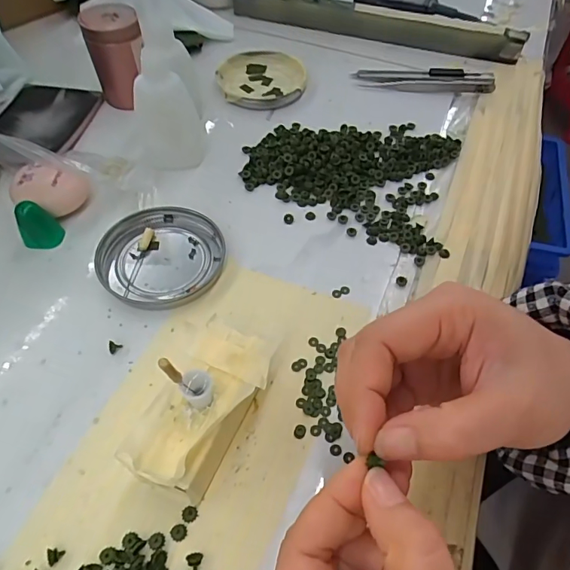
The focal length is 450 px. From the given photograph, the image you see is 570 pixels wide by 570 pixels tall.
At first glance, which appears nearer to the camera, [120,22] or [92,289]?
[92,289]

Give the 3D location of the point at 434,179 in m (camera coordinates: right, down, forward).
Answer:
(0.117, -0.081, 0.350)

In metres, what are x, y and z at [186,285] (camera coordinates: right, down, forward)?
(-0.062, 0.001, 0.291)

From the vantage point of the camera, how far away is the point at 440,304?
0.590 ft

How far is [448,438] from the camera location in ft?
0.511

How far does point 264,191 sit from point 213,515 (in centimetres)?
22.4

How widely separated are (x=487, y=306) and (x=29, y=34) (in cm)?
52.6

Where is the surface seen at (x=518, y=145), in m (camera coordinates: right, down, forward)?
(0.199, -0.117, 0.380)

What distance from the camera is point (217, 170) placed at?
0.359 m

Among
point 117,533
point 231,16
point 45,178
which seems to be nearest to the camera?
point 117,533

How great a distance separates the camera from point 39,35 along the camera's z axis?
488 millimetres

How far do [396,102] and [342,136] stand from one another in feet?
0.342

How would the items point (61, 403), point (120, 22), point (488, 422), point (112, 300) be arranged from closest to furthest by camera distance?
1. point (488, 422)
2. point (61, 403)
3. point (112, 300)
4. point (120, 22)

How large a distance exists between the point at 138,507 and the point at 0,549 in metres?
0.060

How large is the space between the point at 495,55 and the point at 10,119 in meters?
0.446

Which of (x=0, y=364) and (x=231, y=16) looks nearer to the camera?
(x=0, y=364)

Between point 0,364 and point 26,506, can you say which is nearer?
point 26,506

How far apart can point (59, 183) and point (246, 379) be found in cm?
19.9

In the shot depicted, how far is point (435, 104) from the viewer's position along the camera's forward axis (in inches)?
16.93

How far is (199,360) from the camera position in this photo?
22.6 centimetres

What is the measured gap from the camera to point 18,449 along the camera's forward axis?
232mm

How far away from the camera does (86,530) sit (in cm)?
20.9

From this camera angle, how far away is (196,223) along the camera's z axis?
320mm
